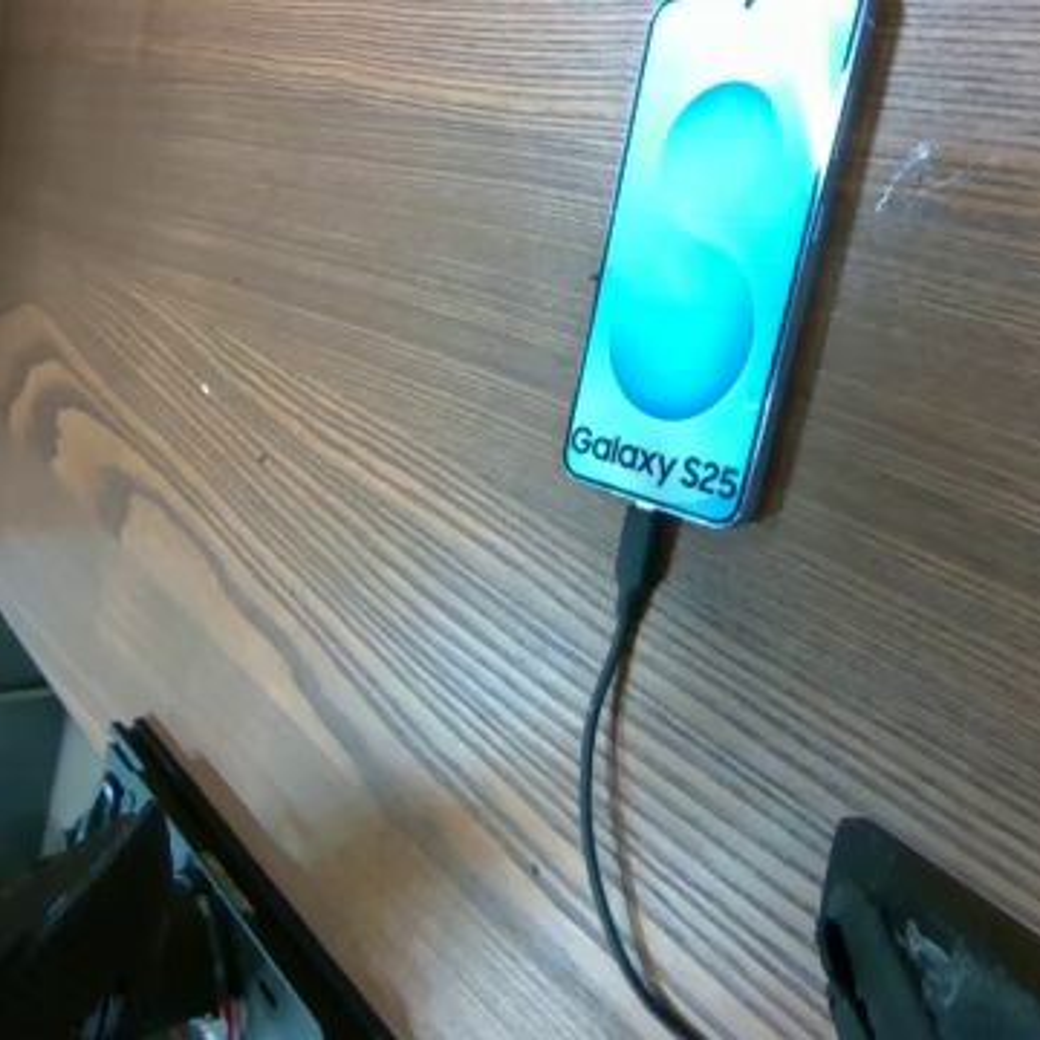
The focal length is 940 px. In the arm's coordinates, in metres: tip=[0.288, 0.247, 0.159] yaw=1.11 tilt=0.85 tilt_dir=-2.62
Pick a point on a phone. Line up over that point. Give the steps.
Phone: pixel (752, 59)
Going straight down, the gripper lands at: (1001, 673)
Gap right in the picture ≈ -0.060 m
Gap up in the picture ≈ 0.160 m
Picture right, in the arm's axes = (cos(yaw), sin(yaw)) = (cos(1.11), sin(1.11)) = (0.445, 0.896)
Picture up, in the arm's axes = (-sin(yaw), cos(yaw)) = (-0.896, 0.445)
Move = gap right * picture right + gap up * picture up = -0.060 * (0.445, 0.896) + 0.160 * (-0.896, 0.445) = (-0.170, 0.017) m
New position = tip + move = (0.288, 0.247) + (-0.170, 0.017) = (0.118, 0.264) m
Length of the move = sqrt((-0.170)^2 + 0.017^2) = 0.171 m
Lined up already (within 0.02 m)? 0.171 >= 0.02, so no
